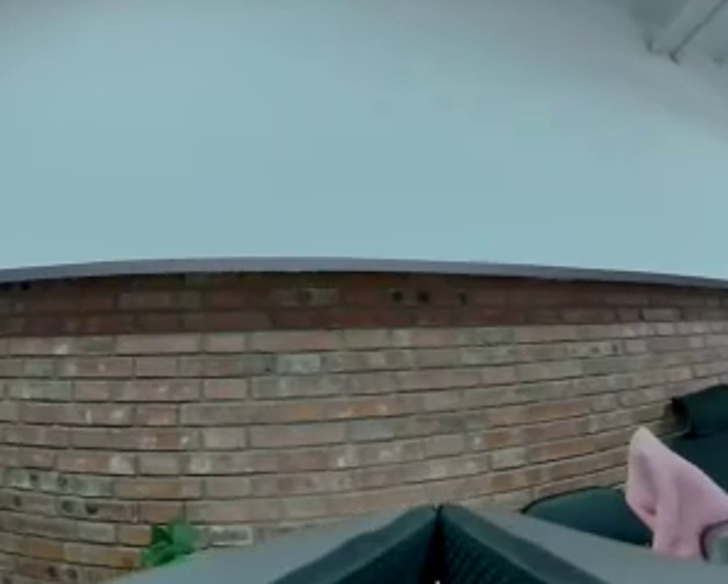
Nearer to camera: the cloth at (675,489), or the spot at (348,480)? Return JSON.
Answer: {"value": "cloth at (675,489)"}
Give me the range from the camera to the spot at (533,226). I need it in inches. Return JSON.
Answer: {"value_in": 37.8}
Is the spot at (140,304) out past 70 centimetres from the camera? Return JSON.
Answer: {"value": true}
